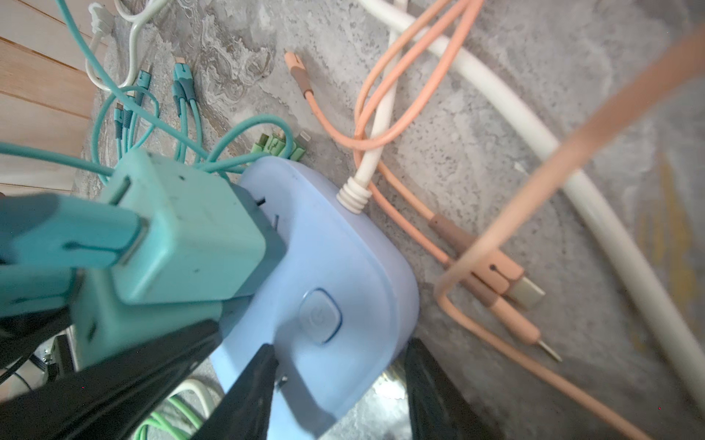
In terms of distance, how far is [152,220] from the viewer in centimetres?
6.2

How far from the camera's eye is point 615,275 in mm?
71

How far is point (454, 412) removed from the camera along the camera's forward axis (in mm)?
62

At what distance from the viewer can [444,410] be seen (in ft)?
0.209

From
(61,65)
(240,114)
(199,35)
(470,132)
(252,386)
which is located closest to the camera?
(252,386)

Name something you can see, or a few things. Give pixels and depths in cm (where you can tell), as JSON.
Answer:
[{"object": "pale blue socket", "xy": [336, 248], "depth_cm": 8.6}, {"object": "thick white cord", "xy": [534, 145]}]

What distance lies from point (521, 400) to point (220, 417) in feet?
0.301

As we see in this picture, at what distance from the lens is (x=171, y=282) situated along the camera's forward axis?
0.065 m

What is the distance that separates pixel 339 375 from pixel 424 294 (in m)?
0.043

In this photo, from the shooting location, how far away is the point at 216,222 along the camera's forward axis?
0.072m

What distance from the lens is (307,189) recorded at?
0.311 ft

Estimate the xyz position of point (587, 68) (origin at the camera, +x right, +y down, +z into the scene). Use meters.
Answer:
(0.078, -0.043, 0.076)

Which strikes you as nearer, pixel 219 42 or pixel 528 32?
pixel 528 32

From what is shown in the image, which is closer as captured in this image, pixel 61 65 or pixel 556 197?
pixel 556 197

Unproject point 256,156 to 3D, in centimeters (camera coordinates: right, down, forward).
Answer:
(-3.9, -2.7, 12.0)

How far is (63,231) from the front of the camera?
0.165 ft

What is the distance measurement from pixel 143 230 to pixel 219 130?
13.6 centimetres

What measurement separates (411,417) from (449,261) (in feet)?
0.179
